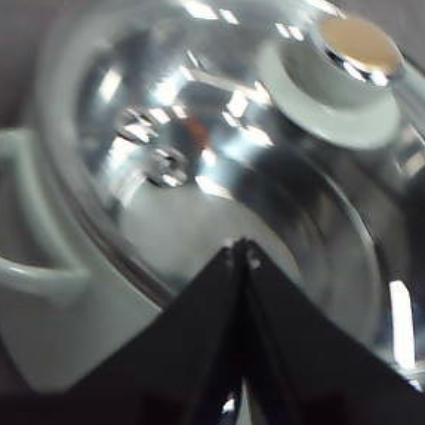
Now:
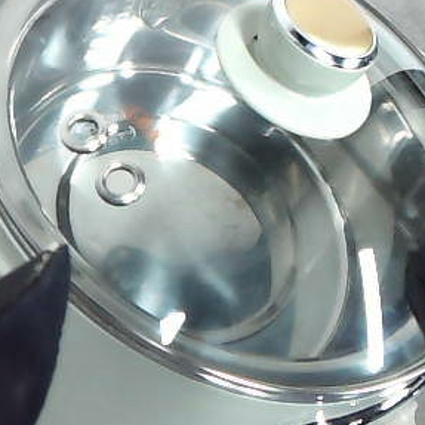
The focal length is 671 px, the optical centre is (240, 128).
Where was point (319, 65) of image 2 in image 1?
[348, 78]
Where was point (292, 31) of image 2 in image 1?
[326, 51]
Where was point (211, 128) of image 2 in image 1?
[249, 164]
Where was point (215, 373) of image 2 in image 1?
hidden
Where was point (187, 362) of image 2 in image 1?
hidden
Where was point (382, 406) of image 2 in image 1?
hidden
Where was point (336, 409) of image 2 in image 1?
hidden
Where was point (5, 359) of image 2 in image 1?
on the gripper
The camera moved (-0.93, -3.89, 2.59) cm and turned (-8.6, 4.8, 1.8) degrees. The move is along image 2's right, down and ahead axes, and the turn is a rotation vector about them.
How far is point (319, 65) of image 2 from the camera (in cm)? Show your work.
In image 1: (348, 78)
Lens distortion: small
Without the rotation = (348, 78) rotated by (8.6, -4.8, -1.8) degrees = (289, -27)
Disparity in y = -27 - 65 = -92 px
Pixels from centre = -27 - 128 = -155 px
Depth = (focal length * move down - pixels from centre * move ahead) / disparity = (671 * (-3.89) - (-155) * 2.59) / (-92) = (-2610.19 - (-401.45)) / (-92) = -2208.74 / (-92) = 24.0 cm
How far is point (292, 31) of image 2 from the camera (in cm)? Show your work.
In image 1: (326, 51)
Lens distortion: small
Without the rotation = (326, 51) rotated by (8.6, -4.8, -1.8) degrees = (267, -55)
Disparity in y = -55 - 31 = -86 px
Pixels from centre = -55 - 128 = -183 px
Depth = (focal length * move down - pixels from centre * move ahead) / disparity = (671 * (-3.89) - (-183) * 2.59) / (-86) = (-2610.19 - (-473.97)) / (-86) = -2136.22 / (-86) = 24.8 cm
